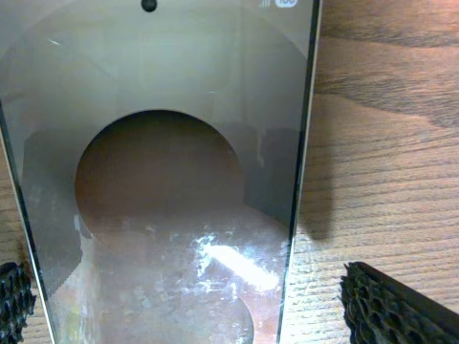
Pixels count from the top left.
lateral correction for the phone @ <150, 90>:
0.7 cm to the left
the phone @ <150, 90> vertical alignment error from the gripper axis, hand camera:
5.7 cm up
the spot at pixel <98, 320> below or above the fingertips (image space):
below
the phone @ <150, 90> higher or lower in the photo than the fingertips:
higher
